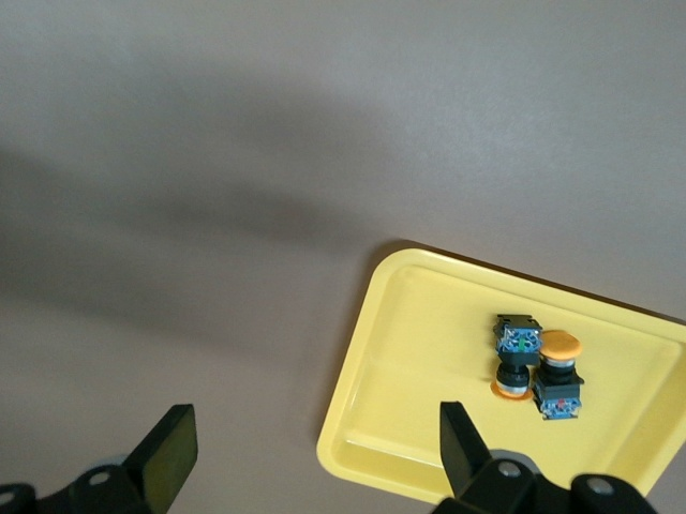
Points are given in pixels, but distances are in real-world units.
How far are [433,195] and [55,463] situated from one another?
21.17 inches

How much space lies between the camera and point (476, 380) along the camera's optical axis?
0.42 meters

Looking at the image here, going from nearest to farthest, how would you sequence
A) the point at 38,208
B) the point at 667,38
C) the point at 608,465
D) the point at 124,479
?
the point at 124,479
the point at 667,38
the point at 38,208
the point at 608,465

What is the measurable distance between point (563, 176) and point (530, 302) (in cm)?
11.8

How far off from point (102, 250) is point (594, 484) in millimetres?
427

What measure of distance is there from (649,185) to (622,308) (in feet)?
0.35

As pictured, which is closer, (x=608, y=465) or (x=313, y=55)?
(x=313, y=55)

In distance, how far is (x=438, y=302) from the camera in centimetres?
39.1

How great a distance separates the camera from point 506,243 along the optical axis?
1.204 ft

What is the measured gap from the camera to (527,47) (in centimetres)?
31.7

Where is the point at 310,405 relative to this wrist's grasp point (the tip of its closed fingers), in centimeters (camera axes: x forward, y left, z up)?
(27.6, 2.7, -9.6)

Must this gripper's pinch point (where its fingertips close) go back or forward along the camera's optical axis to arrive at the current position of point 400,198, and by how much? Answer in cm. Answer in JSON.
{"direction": "forward", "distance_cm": 19.8}

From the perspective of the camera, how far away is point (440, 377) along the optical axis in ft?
1.37

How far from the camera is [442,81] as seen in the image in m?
0.33

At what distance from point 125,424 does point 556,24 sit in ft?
1.87

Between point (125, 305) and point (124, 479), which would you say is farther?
point (125, 305)

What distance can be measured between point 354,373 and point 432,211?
0.550 feet

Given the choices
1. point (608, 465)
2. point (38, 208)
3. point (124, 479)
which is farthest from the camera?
point (608, 465)

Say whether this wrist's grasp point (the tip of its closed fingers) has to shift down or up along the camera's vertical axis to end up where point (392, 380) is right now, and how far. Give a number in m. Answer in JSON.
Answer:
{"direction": "down", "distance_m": 0.065}

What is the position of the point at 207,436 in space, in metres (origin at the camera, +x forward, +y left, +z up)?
(0.464, 0.155, -0.200)

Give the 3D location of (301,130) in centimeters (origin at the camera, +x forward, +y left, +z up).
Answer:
(34.9, 3.7, 10.9)

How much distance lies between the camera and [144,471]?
11.3 cm

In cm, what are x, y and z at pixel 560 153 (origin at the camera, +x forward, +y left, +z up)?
(34.0, -17.7, 8.7)

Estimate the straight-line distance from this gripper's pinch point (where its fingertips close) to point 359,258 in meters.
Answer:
0.23

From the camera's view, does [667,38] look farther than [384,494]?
No

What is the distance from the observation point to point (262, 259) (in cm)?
39.0

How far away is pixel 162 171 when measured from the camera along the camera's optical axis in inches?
14.55
